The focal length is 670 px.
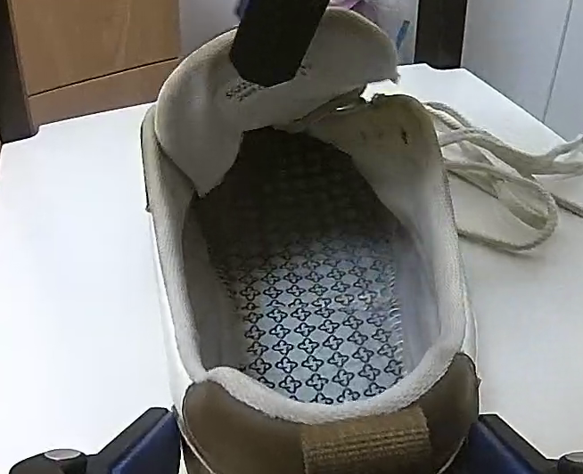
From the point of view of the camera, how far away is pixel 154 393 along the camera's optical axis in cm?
24.6

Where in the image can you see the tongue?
(242,97)

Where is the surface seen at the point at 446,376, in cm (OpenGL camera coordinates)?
(2.9, -2.6, -12.1)

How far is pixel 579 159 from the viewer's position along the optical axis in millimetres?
366

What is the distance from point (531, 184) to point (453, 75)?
0.16 m

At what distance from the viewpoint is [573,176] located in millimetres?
367

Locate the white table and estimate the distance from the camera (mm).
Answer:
[63,293], 288 mm

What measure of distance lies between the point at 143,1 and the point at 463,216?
0.52 m

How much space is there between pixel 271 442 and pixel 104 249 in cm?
22.3

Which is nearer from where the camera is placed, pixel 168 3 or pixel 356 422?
pixel 356 422

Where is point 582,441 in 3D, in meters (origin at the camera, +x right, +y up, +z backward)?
(0.110, -0.077, -0.228)

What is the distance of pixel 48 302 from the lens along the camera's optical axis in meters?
0.28

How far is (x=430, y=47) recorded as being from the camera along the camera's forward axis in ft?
1.61

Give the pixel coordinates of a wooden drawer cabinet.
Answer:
(45, 8)

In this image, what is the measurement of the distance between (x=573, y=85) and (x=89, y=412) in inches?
24.00

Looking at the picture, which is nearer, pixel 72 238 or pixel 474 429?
pixel 474 429

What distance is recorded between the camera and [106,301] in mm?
286

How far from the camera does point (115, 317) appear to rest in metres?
0.28

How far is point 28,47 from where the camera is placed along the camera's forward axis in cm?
66.7

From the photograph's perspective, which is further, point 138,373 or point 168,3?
point 168,3
